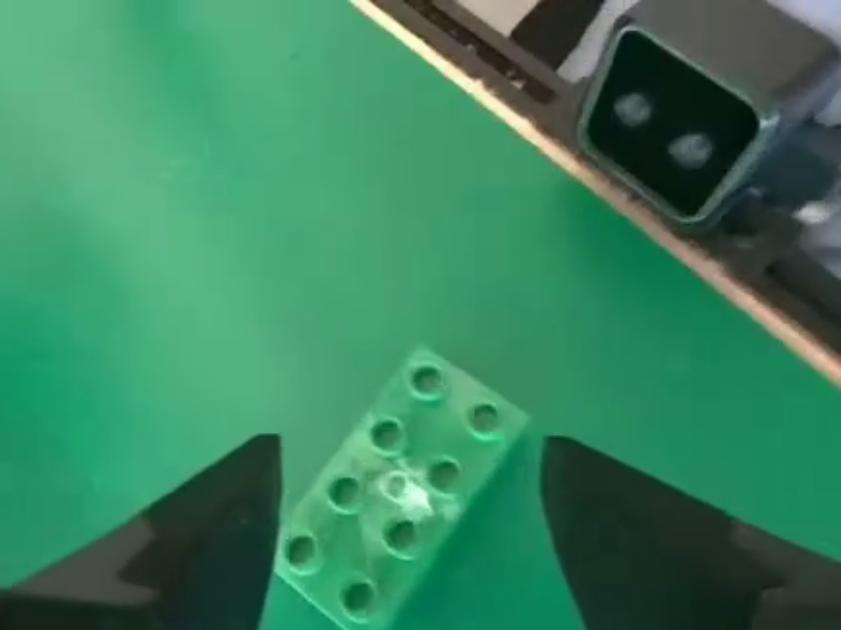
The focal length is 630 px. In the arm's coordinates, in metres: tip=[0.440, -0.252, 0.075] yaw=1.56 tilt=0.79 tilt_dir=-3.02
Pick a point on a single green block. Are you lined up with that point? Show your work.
Single green block: at (398, 496)
Spot straight below the gripper: (421, 498)
Gap right in the image ≈ -0.005 m
Gap up in the image ≈ 0.001 m
Image right, in the arm's axes = (cos(yaw), sin(yaw)) = (cos(1.56), sin(1.56)) = (0.011, 1.000)
Image up, in the arm's axes = (-sin(yaw), cos(yaw)) = (-1.000, 0.011)
Move = gap right · image right + gap up · image up = -0.005 · (0.011, 1.000) + 0.001 · (-1.000, 0.011) = (-0.001, -0.005) m
Goal = tip + move = (0.440, -0.252) + (-0.001, -0.005) = (0.439, -0.257) m
Distance to move = √((-0.001)² + (-0.005)²) = 0.005 m
Lined up (within 0.02 m)? 0.005 < 0.02, so yes
